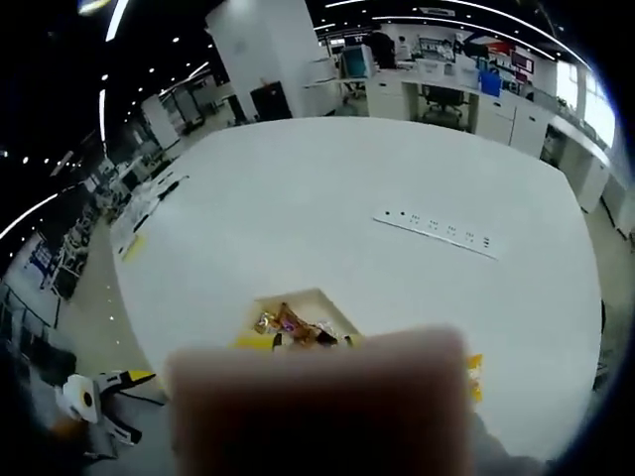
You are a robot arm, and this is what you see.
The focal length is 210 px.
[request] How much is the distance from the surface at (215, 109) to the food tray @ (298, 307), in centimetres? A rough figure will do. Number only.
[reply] 661
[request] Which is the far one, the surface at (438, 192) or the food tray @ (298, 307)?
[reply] surface at (438, 192)
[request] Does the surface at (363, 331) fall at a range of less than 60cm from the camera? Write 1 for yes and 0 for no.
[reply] 1
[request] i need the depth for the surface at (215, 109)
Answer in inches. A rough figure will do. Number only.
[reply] 187
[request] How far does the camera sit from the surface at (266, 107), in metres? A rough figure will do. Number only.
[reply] 2.22
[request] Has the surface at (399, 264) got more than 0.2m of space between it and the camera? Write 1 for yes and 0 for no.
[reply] 1
